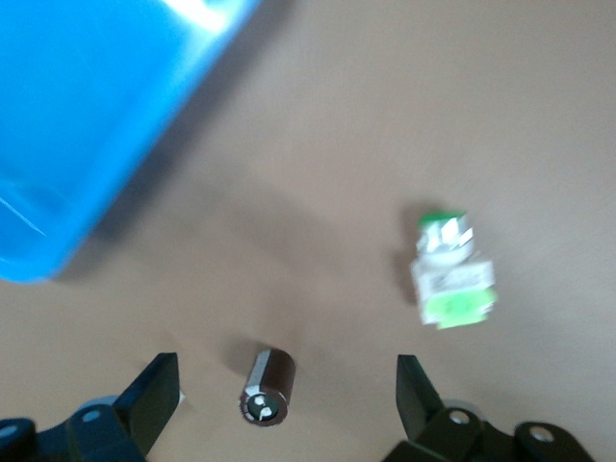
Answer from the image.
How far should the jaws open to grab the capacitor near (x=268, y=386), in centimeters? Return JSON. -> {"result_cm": 2.7}
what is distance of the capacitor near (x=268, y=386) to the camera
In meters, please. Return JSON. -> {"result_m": 0.217}
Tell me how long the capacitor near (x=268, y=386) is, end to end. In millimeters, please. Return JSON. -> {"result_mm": 50}
